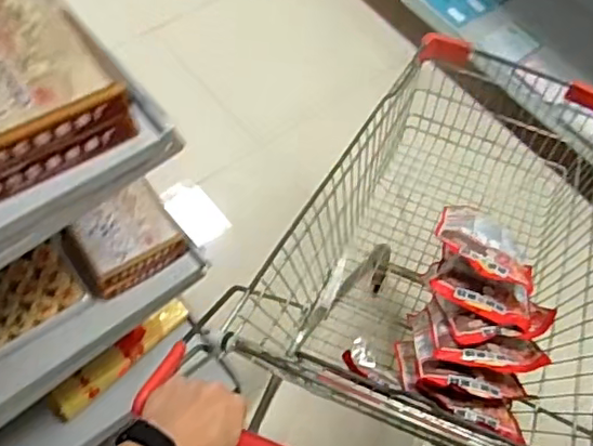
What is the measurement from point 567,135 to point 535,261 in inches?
34.21

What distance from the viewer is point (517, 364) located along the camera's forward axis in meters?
0.997

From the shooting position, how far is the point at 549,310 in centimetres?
105.1

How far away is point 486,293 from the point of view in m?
1.082

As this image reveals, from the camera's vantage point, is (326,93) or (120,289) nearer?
(120,289)

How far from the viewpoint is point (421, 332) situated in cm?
111.1

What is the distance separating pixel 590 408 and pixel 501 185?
0.654 metres

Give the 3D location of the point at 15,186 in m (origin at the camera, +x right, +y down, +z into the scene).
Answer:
(-0.246, -0.030, 0.582)

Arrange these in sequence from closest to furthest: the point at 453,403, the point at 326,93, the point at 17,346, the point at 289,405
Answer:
the point at 17,346 → the point at 453,403 → the point at 289,405 → the point at 326,93

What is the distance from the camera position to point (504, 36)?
193.0 centimetres

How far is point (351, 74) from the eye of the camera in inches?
85.48

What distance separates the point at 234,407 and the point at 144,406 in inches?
3.38

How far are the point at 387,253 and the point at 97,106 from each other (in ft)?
2.742

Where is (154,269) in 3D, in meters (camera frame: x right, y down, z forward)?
(-0.191, 0.064, 0.874)

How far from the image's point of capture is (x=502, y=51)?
188.2 centimetres

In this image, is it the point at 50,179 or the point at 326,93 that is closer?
the point at 50,179

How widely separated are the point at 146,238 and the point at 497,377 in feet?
1.978

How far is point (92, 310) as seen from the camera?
2.785ft

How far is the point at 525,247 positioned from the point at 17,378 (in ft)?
3.143

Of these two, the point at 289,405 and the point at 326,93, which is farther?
the point at 326,93

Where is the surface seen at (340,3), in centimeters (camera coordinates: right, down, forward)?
(14.7, -71.2, 215.2)

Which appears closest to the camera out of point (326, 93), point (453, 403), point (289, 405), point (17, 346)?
point (17, 346)

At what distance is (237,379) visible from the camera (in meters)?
1.459
